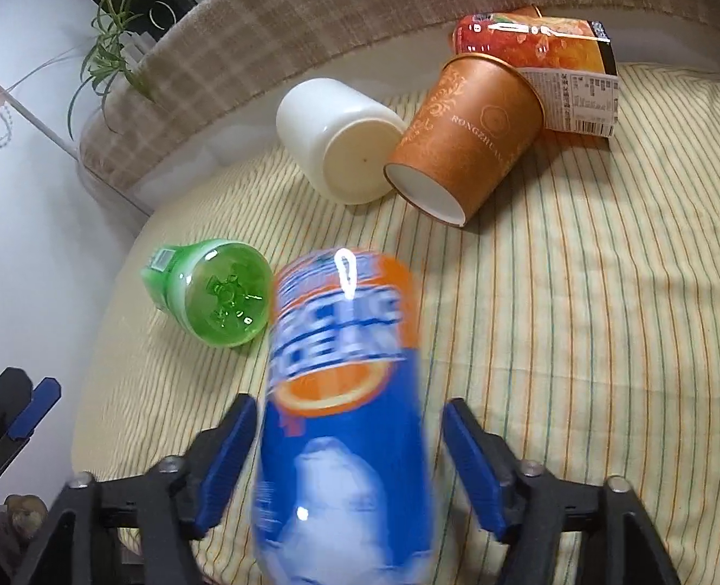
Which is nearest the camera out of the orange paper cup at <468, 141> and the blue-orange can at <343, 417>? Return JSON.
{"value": "blue-orange can"}
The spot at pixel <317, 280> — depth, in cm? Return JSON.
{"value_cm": 10.9}
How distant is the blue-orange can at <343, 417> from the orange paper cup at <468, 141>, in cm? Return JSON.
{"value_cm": 13.3}
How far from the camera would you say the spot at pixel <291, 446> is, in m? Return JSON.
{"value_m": 0.085}
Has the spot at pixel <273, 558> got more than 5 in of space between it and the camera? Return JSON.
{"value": false}
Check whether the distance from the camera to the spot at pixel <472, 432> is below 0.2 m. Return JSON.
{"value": true}
